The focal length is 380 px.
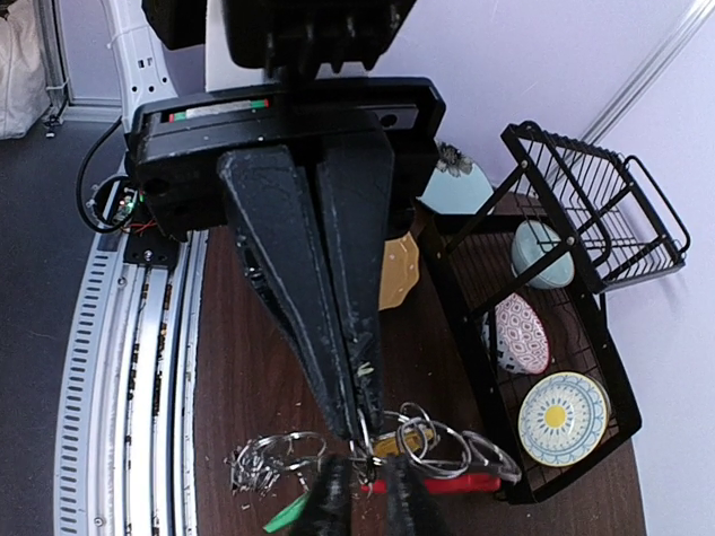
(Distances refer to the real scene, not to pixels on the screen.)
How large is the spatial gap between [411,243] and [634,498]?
1.995 ft

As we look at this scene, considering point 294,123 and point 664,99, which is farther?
point 664,99

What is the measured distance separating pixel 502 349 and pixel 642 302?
1.252ft

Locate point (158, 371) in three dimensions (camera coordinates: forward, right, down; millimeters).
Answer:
(370, -217, 113)

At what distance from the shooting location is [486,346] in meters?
0.444

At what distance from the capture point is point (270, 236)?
0.294 ft

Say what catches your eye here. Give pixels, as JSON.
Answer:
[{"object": "keyring", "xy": [436, 449]}]

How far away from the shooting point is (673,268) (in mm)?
375

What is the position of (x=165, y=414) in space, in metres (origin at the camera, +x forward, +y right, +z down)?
(0.351, -0.203, 0.155)

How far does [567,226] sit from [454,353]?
0.246 meters

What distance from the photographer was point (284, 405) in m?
0.400

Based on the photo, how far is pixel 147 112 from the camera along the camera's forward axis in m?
0.094

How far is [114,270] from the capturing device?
0.404m

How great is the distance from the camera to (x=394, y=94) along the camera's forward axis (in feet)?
0.382

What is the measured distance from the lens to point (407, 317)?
0.505 m

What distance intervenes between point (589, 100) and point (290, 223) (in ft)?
2.569

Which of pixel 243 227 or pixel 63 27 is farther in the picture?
pixel 63 27

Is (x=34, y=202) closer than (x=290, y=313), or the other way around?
(x=290, y=313)
